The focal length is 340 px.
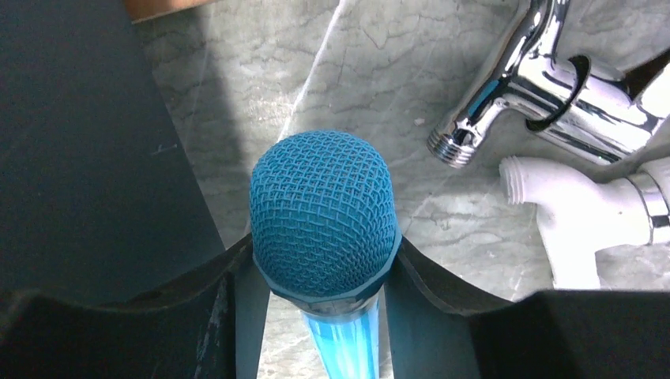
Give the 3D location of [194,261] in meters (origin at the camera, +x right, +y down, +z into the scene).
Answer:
(-0.060, 0.030, 0.139)

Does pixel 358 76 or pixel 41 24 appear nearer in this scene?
pixel 41 24

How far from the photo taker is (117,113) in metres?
0.10

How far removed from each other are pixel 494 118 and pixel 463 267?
9.8 cm

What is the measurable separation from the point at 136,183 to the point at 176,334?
0.228ft

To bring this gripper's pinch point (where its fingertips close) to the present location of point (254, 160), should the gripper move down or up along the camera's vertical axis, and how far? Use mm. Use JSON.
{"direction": "up", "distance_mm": 32}

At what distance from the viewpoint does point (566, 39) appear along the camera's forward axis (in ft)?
0.40

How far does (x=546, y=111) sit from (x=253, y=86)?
110 millimetres

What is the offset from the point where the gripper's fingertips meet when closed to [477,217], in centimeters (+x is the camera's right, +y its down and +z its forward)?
(7.3, -0.4, 2.1)

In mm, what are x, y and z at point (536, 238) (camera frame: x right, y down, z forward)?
(100, 26, 174)

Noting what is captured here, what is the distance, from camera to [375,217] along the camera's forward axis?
93mm

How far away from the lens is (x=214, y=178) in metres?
0.17

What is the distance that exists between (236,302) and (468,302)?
60 millimetres

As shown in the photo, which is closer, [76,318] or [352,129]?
[76,318]

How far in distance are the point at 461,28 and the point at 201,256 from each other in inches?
5.29

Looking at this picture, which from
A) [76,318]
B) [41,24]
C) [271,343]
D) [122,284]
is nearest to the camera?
[76,318]

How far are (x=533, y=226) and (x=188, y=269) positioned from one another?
0.16 metres

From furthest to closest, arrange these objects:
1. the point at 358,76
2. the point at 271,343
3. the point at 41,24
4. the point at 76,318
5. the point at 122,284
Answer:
the point at 271,343 > the point at 358,76 > the point at 122,284 > the point at 41,24 > the point at 76,318

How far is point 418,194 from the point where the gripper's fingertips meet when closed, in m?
0.05

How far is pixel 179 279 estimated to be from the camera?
0.09 m

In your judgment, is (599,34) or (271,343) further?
(271,343)

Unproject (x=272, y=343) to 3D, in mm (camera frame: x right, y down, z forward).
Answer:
(-50, 114, 250)

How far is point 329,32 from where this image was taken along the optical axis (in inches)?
5.00

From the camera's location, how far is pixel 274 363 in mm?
266

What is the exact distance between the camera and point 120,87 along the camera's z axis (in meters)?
0.10

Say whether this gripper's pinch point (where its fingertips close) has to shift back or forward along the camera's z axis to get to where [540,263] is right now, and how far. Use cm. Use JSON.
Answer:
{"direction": "forward", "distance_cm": 3.4}

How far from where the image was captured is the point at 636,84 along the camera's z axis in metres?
0.11
